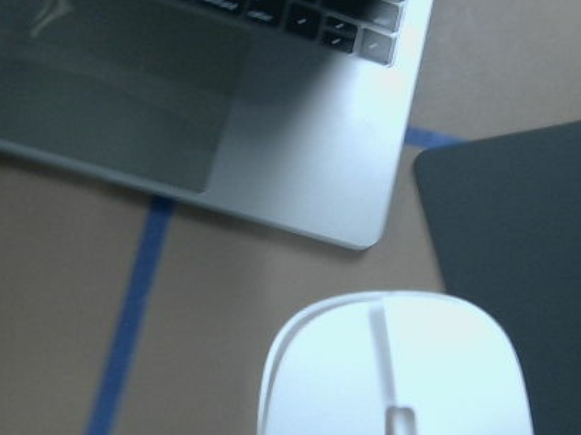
**Question:** I need the actual distance from the point at 533,174 to the point at 198,273, not the on-screen one. [centimeters]
**Answer:** ~17.9 centimeters

**Question:** Tell me how far into the scene the point at 106,110 sits, measured from the camera. [centimeters]
**Answer:** ~29.8 centimeters

**Question:** Tell me the distance from the viewpoint to the point at 307,26. [centimeters]
**Answer:** ~32.4 centimeters

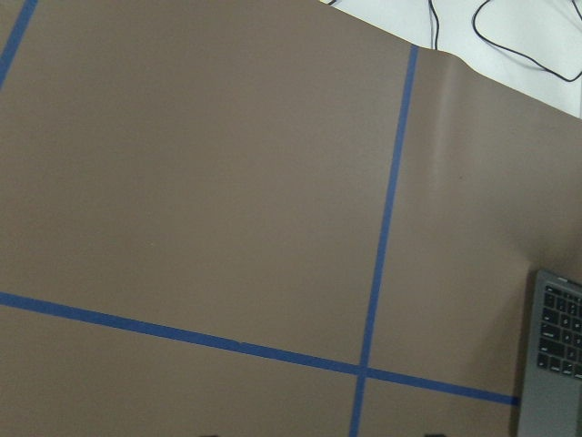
**Question:** I need the actual distance from the point at 260,245 to the point at 251,137, not the on-screen one. [centimeters]
**Answer:** ~11.5 centimeters

**Question:** Tell me how far into the scene the point at 260,245 sits, measured from the camera. [centimeters]
**Answer:** ~43.1 centimeters

**Question:** Tell me the distance from the viewpoint to the point at 413,397. [centimeters]
**Answer:** ~45.5 centimeters

